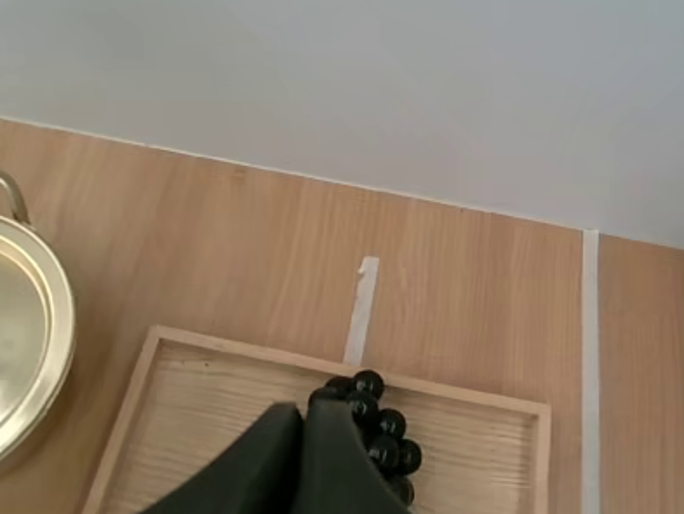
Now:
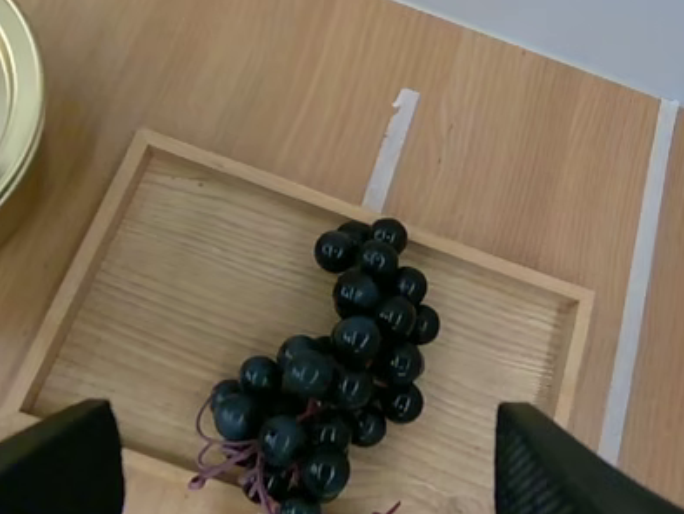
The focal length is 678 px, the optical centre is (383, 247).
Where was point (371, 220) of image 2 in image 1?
[352, 373]
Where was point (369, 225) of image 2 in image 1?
[351, 378]
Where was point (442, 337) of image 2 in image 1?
[427, 464]
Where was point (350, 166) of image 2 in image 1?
[330, 329]
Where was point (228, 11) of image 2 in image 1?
[213, 215]
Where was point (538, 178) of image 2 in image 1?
[490, 314]
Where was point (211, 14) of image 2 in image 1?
[199, 220]
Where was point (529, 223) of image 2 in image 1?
[488, 354]
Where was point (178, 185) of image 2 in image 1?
[187, 368]
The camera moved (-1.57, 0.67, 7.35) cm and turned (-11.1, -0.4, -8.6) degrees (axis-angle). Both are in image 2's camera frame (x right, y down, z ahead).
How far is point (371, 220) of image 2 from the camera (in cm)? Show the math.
In image 1: (352, 373)
Lens distortion: small
Corrected for the turn = (352, 373) rotated by (11.1, 0.4, 8.6) degrees = (349, 235)
Disparity in x = 349 - 371 = -22 px
Pixels from centre = 349 - 383 = -34 px
Depth = (focal length · move right - pixels from centre · move ahead) / disparity = (678 · (-1.57) - (-34) · 7.35) / (-22) = (-1064.46 - (-249.9)) / (-22) = -814.56 / (-22) = 37.0 cm
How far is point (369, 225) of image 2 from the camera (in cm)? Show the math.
In image 1: (351, 378)
Lens distortion: small
Corrected for the turn = (351, 378) rotated by (11.1, 0.4, 8.6) degrees = (347, 240)
Disparity in x = 347 - 369 = -22 px
Pixels from centre = 347 - 383 = -36 px
Depth = (focal length · move right - pixels from centre · move ahead) / disparity = (678 · (-1.57) - (-36) · 7.35) / (-22) = (-1064.46 - (-264.6)) / (-22) = -799.86 / (-22) = 36.4 cm
